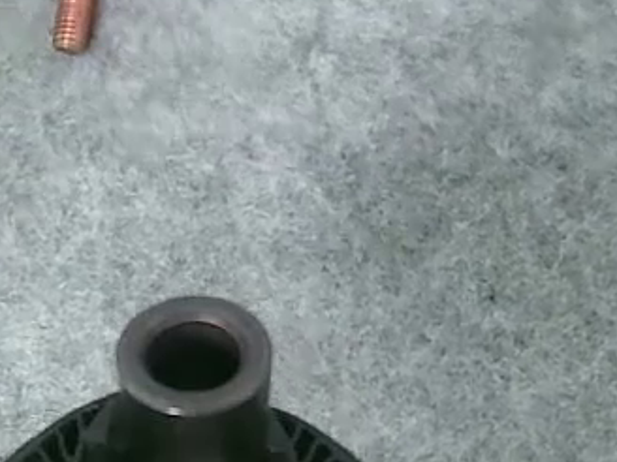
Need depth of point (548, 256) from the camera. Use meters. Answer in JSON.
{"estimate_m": 0.222}

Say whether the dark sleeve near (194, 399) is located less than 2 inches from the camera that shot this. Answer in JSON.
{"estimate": false}

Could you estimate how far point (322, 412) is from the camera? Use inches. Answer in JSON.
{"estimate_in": 8.5}

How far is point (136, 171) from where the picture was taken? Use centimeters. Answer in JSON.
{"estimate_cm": 22.6}

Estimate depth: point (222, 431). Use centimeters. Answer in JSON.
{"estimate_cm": 9.8}

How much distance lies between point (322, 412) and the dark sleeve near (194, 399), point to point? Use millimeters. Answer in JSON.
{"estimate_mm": 125}

